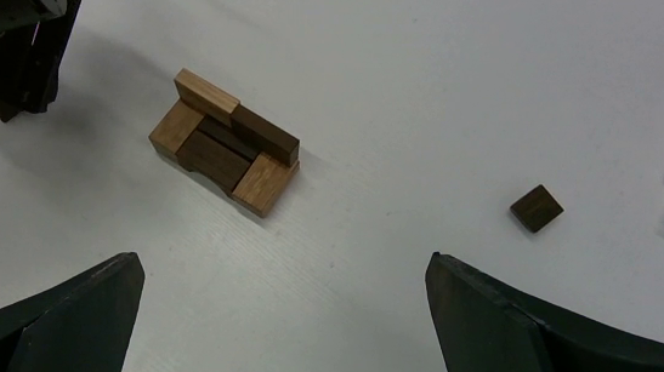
Suppose I flip the picture like a mirror. Where does the dark brown block located at (537, 207) land relative to the small dark block located at (203, 155): right or left? Left
Measuring horizontal pixel position from the image's left edge, is the small dark block located at (203, 155) nearer to that edge than the dark brown block located at (537, 207)? Yes
